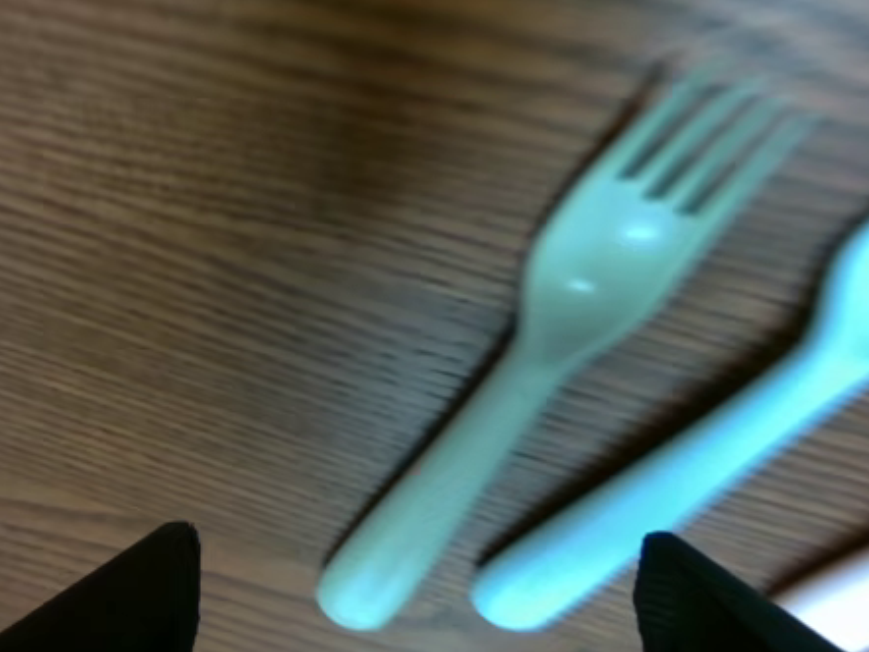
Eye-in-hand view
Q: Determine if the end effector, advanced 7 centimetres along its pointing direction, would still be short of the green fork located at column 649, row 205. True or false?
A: false
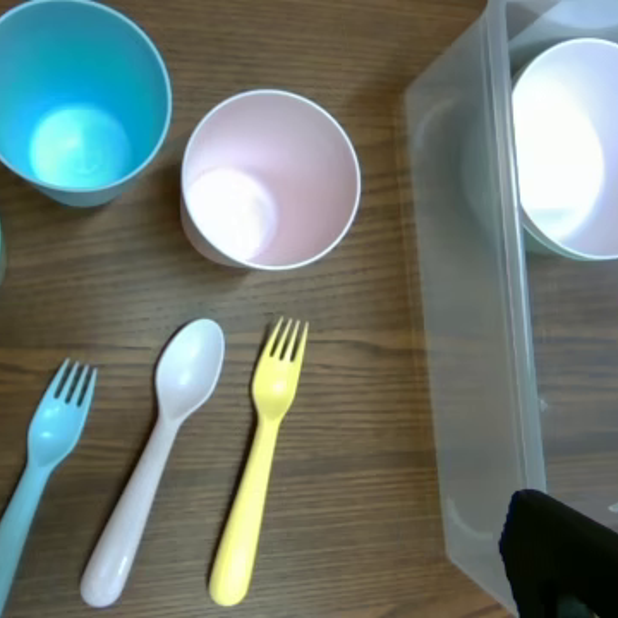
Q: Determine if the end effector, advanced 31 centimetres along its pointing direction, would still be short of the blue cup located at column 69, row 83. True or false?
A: false
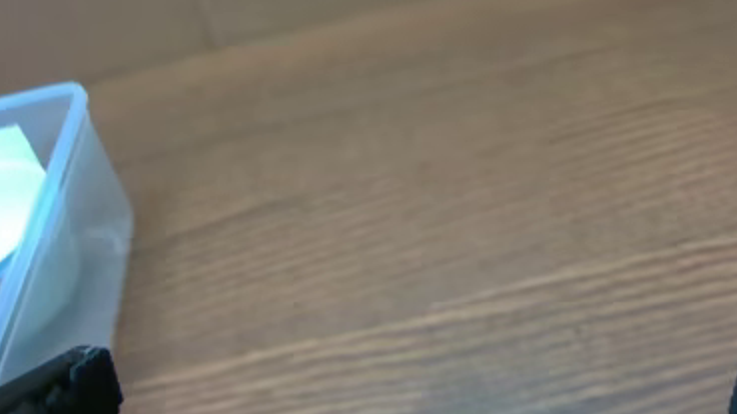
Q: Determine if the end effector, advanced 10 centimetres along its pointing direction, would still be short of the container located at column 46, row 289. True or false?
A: true
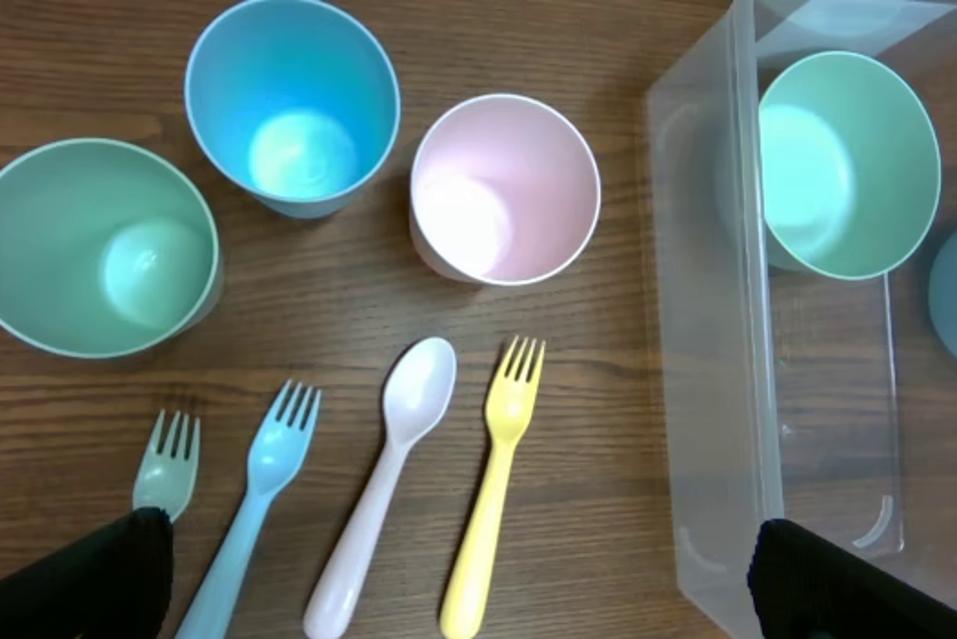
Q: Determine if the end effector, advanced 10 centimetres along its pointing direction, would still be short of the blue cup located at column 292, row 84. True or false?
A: true
